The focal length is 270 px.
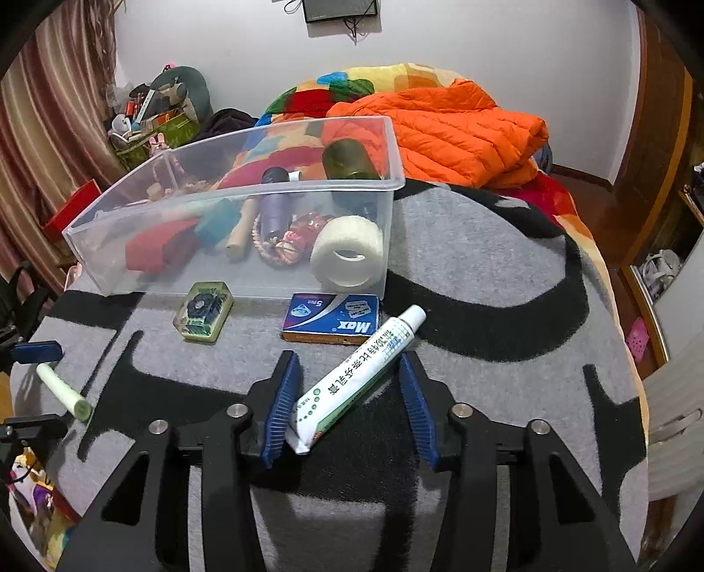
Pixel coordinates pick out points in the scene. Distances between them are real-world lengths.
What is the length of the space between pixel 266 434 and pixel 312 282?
0.089 metres

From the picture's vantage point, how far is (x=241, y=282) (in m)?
0.151

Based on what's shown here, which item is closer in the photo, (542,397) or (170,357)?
(542,397)

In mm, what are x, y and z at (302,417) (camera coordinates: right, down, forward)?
(-17, 49, 98)

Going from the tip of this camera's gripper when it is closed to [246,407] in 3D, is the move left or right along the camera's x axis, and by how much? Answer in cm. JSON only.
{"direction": "left", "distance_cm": 3.2}

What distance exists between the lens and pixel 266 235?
0.122 meters

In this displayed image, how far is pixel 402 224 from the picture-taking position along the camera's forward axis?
203 mm

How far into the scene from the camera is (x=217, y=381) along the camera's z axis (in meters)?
0.122

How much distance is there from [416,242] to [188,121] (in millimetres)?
1861

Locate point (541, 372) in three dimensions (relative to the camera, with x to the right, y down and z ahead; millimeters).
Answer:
(102, 42, 110)

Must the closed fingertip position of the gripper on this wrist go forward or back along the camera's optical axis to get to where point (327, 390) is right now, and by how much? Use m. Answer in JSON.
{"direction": "back", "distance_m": 0.025}

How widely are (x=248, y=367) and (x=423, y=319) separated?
9.1 cm

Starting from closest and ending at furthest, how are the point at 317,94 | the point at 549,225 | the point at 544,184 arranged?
the point at 549,225 < the point at 544,184 < the point at 317,94

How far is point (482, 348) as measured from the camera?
0.413ft

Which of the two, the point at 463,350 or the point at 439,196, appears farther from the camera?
the point at 439,196

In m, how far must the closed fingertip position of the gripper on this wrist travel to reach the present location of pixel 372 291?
0.042

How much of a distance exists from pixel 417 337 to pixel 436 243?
81 millimetres

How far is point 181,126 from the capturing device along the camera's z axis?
124.1 cm

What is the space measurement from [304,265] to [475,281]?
0.105 meters

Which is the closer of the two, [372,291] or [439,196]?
[372,291]

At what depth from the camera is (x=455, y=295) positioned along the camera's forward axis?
0.496 ft

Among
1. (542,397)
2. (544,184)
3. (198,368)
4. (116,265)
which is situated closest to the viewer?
(542,397)

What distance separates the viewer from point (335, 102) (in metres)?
0.656

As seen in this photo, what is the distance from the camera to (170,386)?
0.119 metres

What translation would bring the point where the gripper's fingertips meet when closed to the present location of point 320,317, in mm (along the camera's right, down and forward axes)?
(-14, -24, 8)

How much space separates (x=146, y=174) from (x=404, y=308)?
0.949ft

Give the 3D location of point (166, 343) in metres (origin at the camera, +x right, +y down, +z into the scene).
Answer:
(-0.111, 0.032, 0.140)
